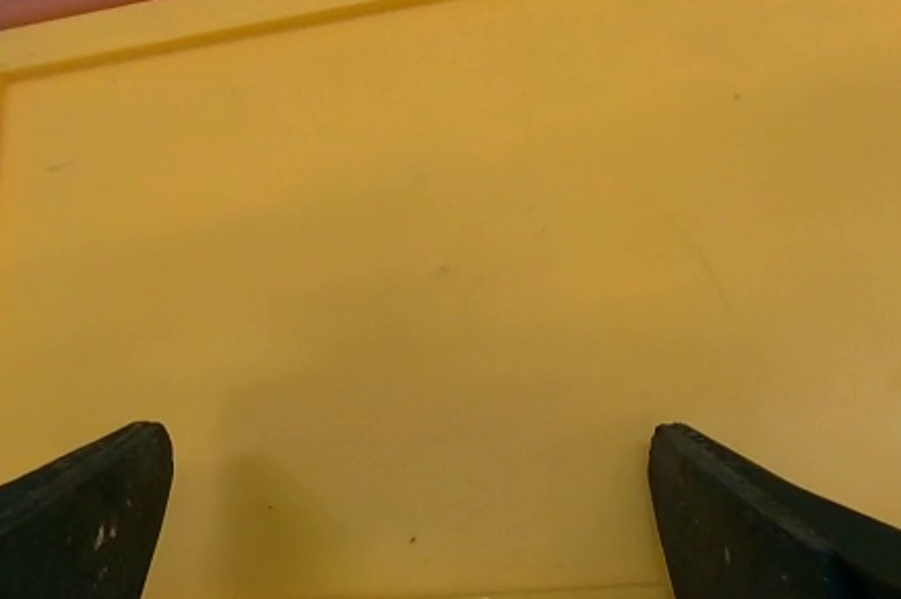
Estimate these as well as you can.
Operator: How far does the arm still need to advance before the fingertips are even with the yellow box at x=414, y=226?
[A] 21 mm
[B] 13 mm
[C] 32 mm
[D] 51 mm
Robot: D
